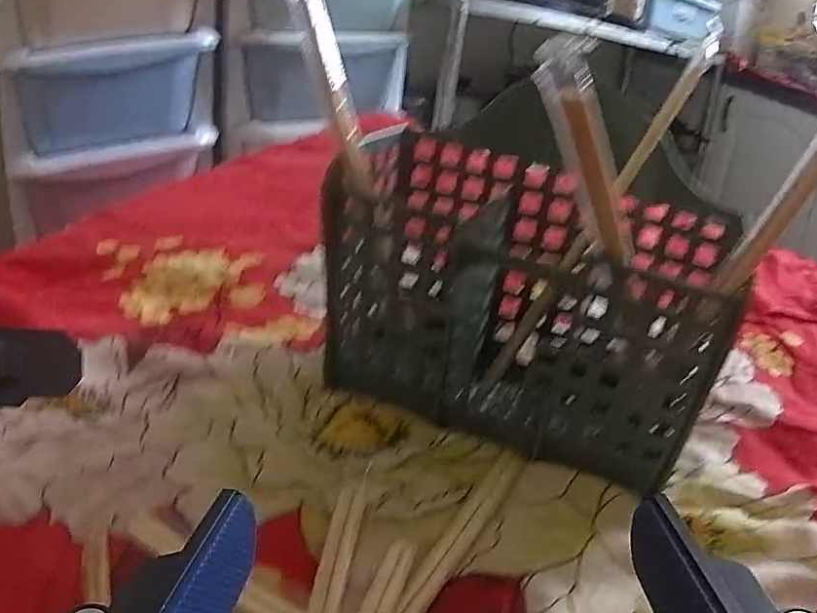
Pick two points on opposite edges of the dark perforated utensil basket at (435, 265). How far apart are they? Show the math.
Actual size ≈ 13.0 cm
Opposite edges: (484, 435), (554, 169)
Apparent size = sqrt((554 - 484)^2 + (435 - 169)^2) = 275 px
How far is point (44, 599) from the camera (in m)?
0.164
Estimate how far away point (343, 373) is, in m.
0.290
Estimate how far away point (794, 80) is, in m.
1.728
